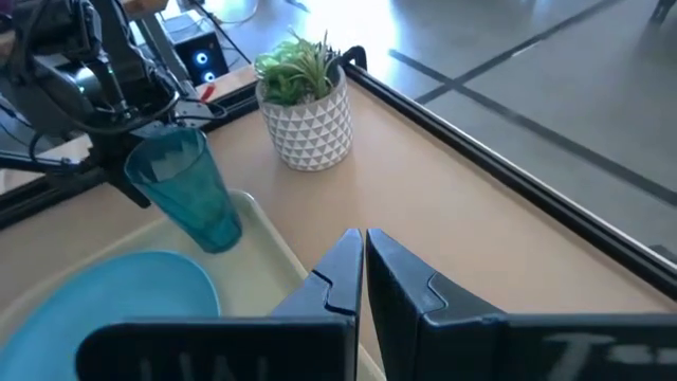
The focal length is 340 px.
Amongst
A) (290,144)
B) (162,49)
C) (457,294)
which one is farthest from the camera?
(162,49)

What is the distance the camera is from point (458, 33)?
2.81 m

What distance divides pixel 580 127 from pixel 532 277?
1914 millimetres

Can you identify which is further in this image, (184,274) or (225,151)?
(225,151)

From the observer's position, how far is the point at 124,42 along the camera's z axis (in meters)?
0.48

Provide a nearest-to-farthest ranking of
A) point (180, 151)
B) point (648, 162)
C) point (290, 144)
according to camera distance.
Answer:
point (180, 151) → point (290, 144) → point (648, 162)

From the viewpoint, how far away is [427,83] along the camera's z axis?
2.40 meters

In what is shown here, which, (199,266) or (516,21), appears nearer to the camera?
(199,266)

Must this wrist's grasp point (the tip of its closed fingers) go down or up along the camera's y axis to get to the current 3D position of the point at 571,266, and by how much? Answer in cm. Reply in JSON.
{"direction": "down", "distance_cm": 6.8}

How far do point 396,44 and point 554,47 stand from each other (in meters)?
1.16

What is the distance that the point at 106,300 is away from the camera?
17.01 inches

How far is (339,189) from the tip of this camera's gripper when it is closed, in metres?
0.44

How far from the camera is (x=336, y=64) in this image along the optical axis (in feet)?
1.66

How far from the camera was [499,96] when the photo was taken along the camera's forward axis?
2.17 metres

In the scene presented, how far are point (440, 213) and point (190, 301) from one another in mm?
343

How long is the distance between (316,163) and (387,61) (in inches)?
92.97

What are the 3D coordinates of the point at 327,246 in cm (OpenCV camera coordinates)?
(-1.2, 7.3, 47.4)

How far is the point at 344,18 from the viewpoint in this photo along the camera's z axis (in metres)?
3.36

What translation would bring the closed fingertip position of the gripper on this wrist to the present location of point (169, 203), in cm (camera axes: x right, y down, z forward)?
(-19.5, -0.6, 27.3)

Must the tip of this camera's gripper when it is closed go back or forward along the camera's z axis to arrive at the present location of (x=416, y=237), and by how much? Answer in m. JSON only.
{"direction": "forward", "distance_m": 0.350}

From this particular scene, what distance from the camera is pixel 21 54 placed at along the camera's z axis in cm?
30.8

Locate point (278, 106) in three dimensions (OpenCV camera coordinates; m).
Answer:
(-0.081, -0.123, 0.492)

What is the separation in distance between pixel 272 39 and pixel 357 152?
10.070ft

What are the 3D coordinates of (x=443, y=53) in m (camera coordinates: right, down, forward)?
(0.823, -1.062, 2.629)

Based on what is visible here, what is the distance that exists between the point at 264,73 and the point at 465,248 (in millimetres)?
366

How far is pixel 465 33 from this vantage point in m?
2.79

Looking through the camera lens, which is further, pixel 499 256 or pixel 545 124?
pixel 545 124
